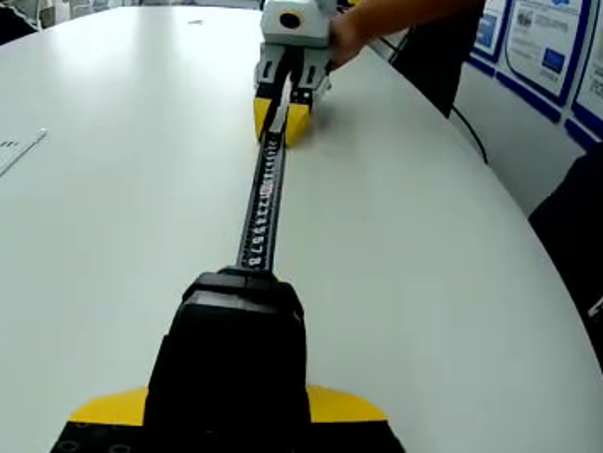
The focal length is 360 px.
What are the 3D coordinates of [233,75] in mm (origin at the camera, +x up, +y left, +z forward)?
(256, 107, 558)

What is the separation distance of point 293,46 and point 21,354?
1.305 ft

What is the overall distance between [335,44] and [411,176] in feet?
0.604

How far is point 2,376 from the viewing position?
0.126 meters

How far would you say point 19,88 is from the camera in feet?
1.378

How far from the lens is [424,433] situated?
0.533ft

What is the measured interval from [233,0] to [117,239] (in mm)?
3304

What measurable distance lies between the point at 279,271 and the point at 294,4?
27.3 cm

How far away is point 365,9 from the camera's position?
0.409 m

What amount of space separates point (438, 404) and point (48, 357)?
0.715ft

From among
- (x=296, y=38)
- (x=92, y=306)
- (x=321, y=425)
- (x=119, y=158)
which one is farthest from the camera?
(x=296, y=38)

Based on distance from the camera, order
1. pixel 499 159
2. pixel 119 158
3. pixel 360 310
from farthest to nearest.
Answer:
pixel 499 159 > pixel 119 158 > pixel 360 310

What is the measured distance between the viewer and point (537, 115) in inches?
61.88

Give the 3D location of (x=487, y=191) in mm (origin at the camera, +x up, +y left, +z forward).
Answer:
(42, -232, 399)

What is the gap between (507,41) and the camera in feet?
5.726

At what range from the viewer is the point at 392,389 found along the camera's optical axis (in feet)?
0.595

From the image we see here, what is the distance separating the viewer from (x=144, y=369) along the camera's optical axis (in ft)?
0.519

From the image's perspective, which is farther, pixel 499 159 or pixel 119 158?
pixel 499 159

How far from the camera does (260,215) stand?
0.863 feet

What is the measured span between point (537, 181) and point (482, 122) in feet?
2.121

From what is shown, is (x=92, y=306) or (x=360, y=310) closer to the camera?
(x=92, y=306)

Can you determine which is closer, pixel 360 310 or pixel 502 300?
pixel 360 310

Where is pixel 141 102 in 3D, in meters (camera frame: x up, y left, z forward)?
(0.165, 0.205, 0.413)
